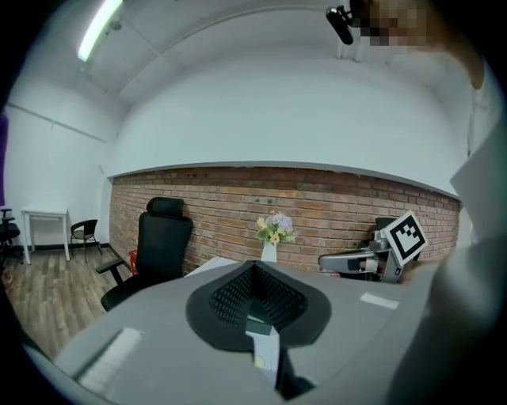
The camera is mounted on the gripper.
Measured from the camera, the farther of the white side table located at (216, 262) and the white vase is the white side table.
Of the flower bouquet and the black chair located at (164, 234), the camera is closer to the flower bouquet.
